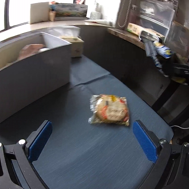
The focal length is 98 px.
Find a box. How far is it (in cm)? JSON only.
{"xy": [20, 76], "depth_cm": 15.2}
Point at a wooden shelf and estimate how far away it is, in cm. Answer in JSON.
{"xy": [128, 36], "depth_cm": 46.7}
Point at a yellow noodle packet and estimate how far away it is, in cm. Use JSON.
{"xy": [109, 111], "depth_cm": 21.3}
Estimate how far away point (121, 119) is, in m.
0.207
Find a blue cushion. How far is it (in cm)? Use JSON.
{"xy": [79, 157], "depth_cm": 15.3}
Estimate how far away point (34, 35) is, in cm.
26.8
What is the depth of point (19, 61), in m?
0.133
